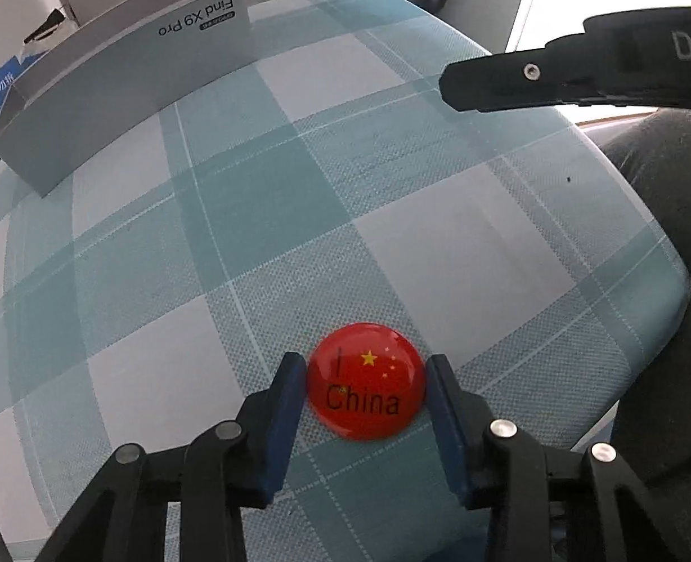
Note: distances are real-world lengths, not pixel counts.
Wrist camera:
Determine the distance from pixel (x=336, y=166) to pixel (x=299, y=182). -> About 0.019 meters apart.
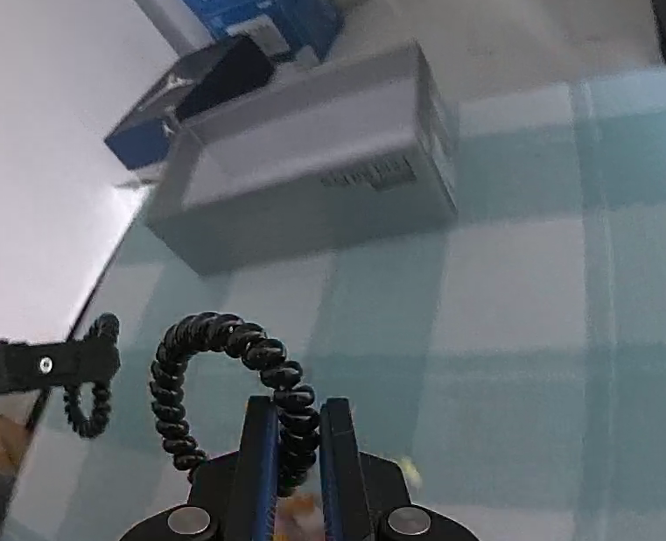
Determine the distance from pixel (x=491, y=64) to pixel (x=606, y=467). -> About 1.061 meters apart.
